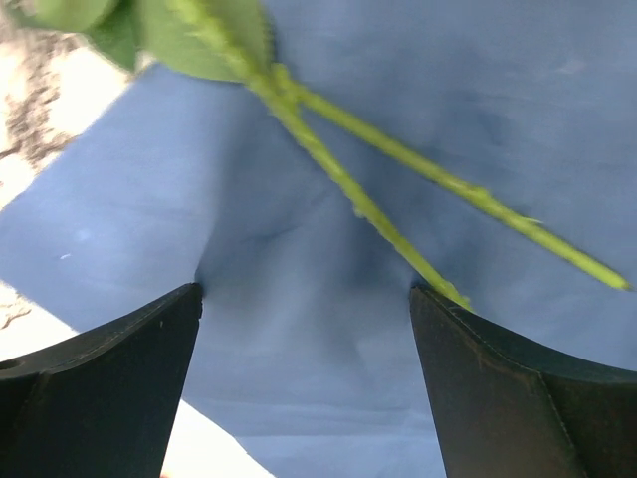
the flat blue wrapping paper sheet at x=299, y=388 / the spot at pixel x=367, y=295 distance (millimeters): 67
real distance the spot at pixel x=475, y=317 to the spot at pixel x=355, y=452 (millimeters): 137
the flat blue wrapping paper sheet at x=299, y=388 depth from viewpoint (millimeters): 190
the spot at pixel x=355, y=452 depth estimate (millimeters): 207
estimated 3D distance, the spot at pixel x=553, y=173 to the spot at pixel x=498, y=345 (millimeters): 67
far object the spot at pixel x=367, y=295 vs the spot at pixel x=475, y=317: spot at pixel x=367, y=295
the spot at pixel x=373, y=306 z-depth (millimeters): 159
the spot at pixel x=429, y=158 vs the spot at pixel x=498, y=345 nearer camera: spot at pixel x=498, y=345
